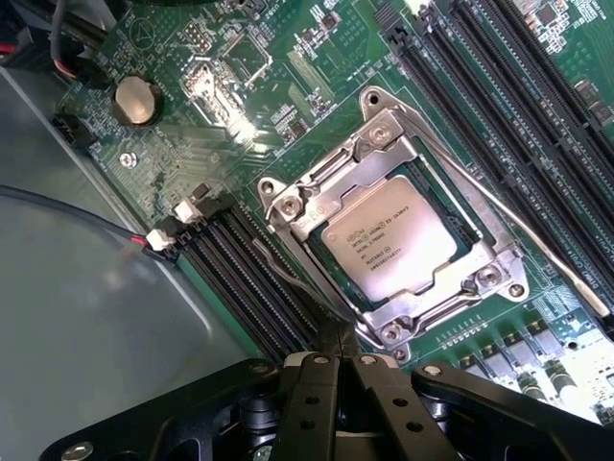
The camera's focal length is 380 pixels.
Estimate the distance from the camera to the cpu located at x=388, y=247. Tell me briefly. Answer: Estimated at 6.0 inches.
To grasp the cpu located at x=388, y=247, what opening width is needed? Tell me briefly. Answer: Around 1.7 inches, I'd say.
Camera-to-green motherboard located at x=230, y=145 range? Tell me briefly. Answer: Depth: 6.5 inches.
